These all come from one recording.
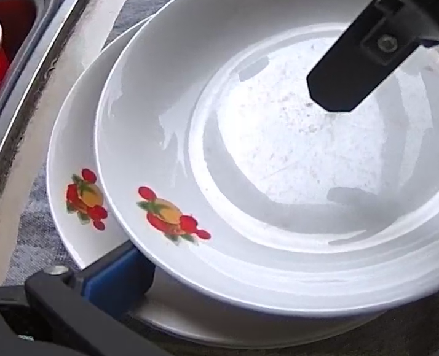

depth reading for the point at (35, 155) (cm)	21.9
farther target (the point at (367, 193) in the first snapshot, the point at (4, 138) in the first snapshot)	point at (4, 138) in the first snapshot
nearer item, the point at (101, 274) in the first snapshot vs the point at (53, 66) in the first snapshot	point at (101, 274) in the first snapshot
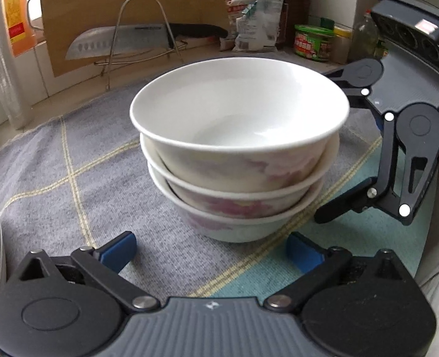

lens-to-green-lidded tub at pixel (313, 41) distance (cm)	43.8
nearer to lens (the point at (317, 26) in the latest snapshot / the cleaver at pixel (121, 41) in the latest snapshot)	cleaver at pixel (121, 41) in the latest snapshot
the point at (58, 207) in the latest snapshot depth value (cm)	16.1
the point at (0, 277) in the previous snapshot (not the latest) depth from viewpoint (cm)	18.4
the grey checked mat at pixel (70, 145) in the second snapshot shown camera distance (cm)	22.0
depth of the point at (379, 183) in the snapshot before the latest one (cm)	15.3
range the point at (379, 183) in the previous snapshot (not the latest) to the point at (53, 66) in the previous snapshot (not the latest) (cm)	21.0
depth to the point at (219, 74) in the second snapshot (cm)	16.2
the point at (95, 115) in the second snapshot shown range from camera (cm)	26.4
